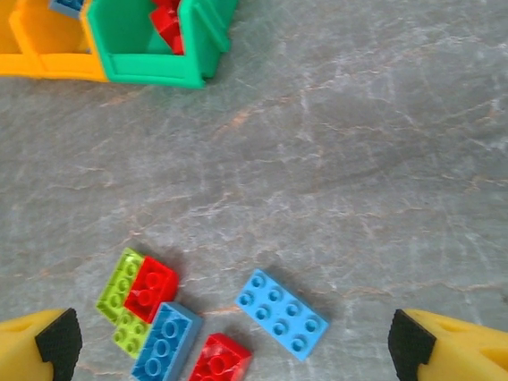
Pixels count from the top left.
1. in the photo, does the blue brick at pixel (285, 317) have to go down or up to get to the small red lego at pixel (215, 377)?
Down.
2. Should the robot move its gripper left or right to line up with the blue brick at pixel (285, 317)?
Right.
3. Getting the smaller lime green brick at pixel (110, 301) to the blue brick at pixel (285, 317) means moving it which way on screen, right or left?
Right.
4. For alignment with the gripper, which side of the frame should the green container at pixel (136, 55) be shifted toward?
Right.
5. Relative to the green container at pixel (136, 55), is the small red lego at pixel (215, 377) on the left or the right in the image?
Right.
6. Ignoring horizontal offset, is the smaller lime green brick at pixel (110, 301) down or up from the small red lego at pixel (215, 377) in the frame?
Up.
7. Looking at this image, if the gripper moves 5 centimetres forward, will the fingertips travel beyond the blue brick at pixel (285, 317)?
No.
